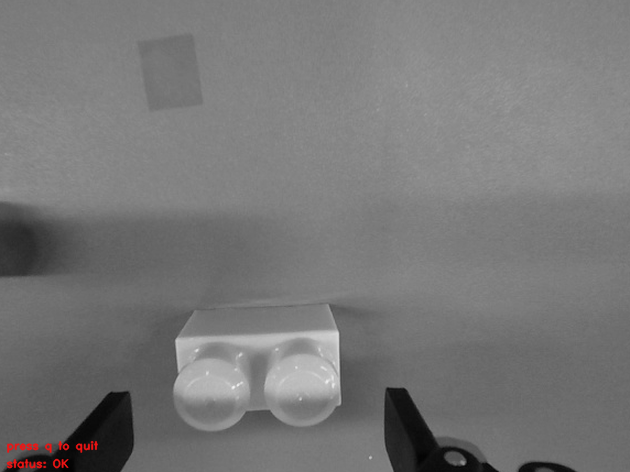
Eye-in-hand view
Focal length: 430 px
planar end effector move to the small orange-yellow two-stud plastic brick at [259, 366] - left 0 millimeters, then up 13 millimeters
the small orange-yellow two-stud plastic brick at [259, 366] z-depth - 161 millimeters
